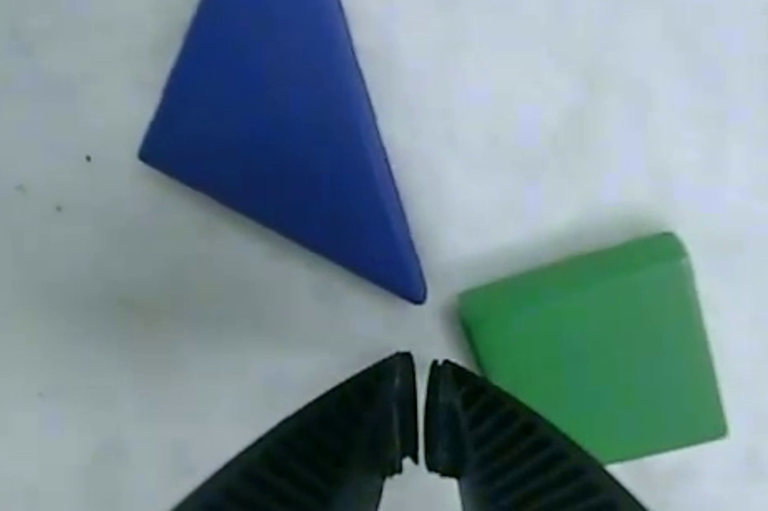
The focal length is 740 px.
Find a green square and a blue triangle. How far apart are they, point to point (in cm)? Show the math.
Green square: pixel (600, 348), depth ≈ 11.5 cm
Blue triangle: pixel (278, 114), depth ≈ 10.4 cm
Gap in the image plane ≈ 5.8 cm
Depth gap = 11.5 − 10.4 = 1.1 cm
Distance = √(gap in the image plane² + depth gap²) = √(5.8² + 1.1²) = 5.9 cm
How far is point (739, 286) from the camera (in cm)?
11.8
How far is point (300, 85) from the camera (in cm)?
10.2
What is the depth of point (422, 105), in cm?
11.0
